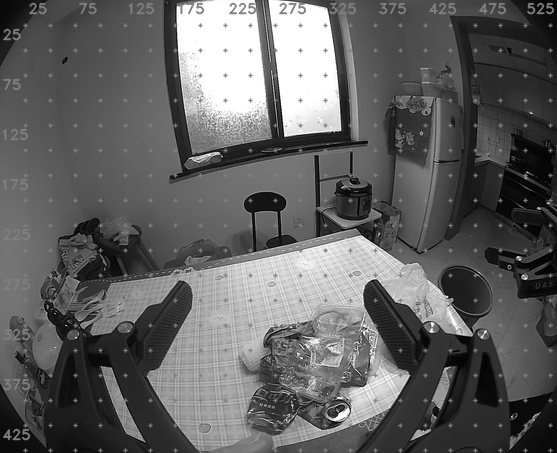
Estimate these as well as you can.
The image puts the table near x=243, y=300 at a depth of 23.6 inches.
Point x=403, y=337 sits 2.6 inches from the camera.
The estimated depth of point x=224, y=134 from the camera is 55.4 inches.
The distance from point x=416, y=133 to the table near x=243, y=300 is 67.7 inches.
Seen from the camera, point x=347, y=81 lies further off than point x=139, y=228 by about 11.5 inches.
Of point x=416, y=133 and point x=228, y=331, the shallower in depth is point x=228, y=331.
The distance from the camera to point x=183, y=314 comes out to 3.8 inches.
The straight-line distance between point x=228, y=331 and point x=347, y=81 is 77.0 inches.
